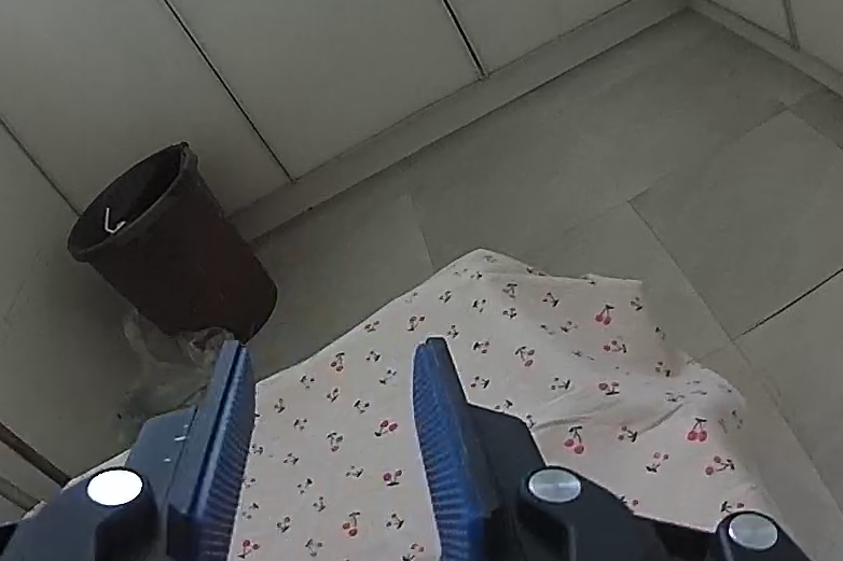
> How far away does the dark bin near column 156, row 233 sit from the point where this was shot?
94.5 cm.
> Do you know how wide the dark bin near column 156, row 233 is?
21.0 cm.
